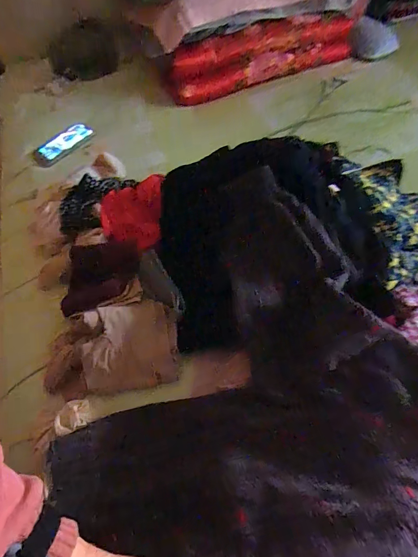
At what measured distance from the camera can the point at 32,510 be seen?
29.6cm

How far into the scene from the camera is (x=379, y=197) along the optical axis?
657 millimetres

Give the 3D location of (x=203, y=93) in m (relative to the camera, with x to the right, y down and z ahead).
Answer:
(-0.016, -0.563, 1.079)

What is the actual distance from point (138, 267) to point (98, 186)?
0.859 ft

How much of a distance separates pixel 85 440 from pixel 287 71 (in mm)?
1185

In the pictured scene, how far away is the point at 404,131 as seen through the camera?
0.900m

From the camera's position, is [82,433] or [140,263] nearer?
[82,433]

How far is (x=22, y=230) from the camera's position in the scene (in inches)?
29.87

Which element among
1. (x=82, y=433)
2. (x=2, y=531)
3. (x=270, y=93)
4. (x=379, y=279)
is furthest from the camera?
(x=270, y=93)

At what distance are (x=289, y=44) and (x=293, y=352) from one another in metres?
1.006

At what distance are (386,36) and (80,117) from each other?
934 millimetres

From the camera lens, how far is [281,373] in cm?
50.3

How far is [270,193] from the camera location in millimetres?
567

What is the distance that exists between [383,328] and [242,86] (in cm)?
95.5

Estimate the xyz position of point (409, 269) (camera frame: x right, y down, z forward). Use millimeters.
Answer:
(339, -15, 599)

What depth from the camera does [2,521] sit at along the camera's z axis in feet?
0.895

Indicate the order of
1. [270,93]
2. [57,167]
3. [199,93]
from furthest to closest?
1. [270,93]
2. [199,93]
3. [57,167]

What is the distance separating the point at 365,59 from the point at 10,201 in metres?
1.096

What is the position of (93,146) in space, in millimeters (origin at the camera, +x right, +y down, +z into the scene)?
(-306, -351, 943)

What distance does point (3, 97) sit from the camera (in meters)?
0.879

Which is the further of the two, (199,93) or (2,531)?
(199,93)

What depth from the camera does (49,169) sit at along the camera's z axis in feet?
3.053

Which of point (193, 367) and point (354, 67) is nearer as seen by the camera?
point (193, 367)
